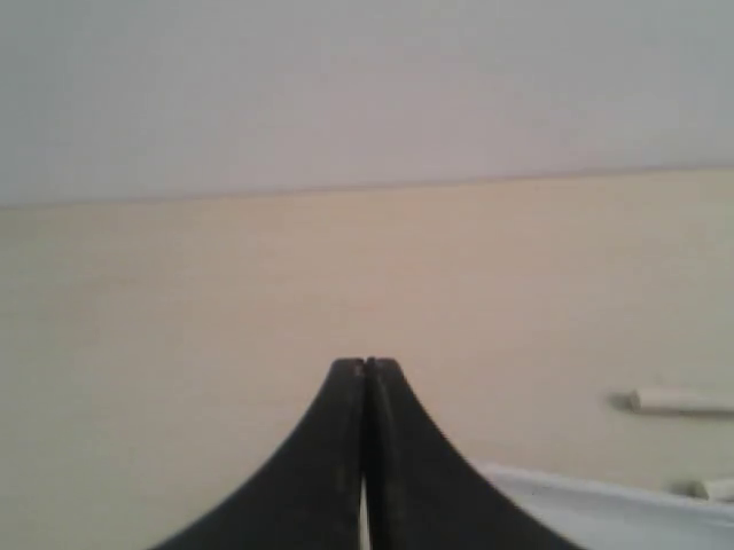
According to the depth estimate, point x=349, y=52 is 413 mm from the camera.
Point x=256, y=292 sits 453 mm from the camera.
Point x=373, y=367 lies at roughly 110 mm from the camera.
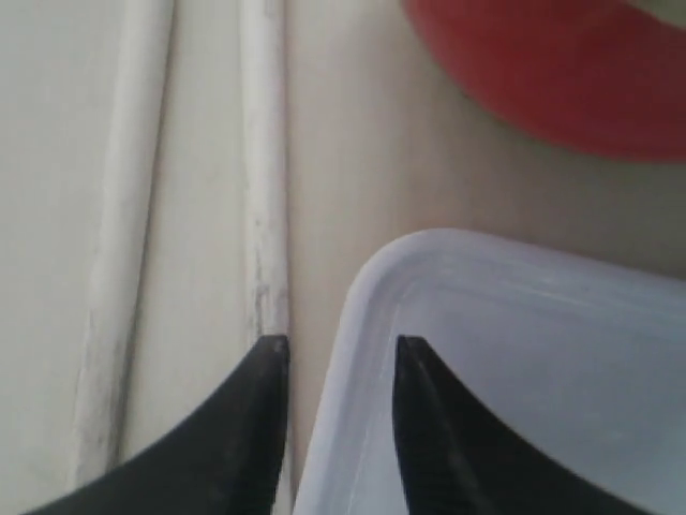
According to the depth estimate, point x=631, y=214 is 154 mm from the camera.
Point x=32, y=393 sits 178 mm from the camera.
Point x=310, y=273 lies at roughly 167 mm from the camera.
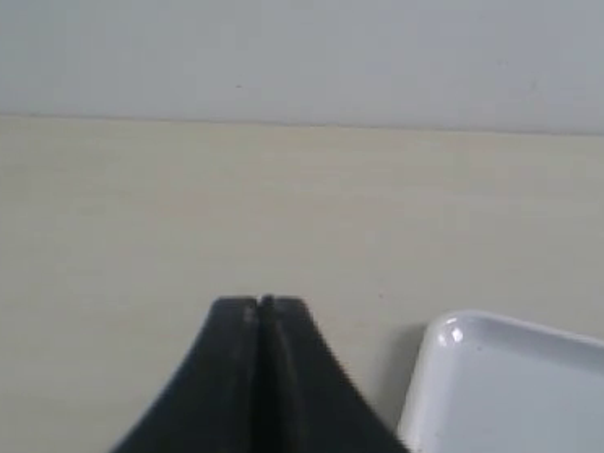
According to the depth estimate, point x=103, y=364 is 421 mm from the camera.
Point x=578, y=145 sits 680 mm from the camera.
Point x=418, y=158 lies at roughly 644 mm from the camera.
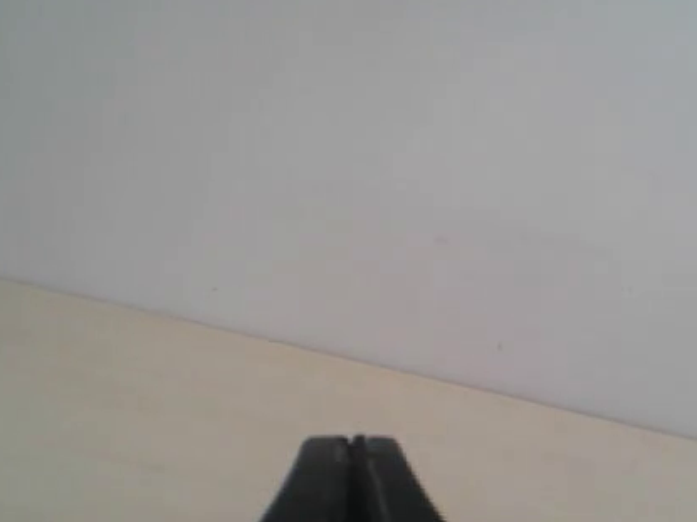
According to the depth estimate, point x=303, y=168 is 645 mm from the camera.
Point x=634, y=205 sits 664 mm from the camera.
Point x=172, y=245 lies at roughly 665 mm from the camera.
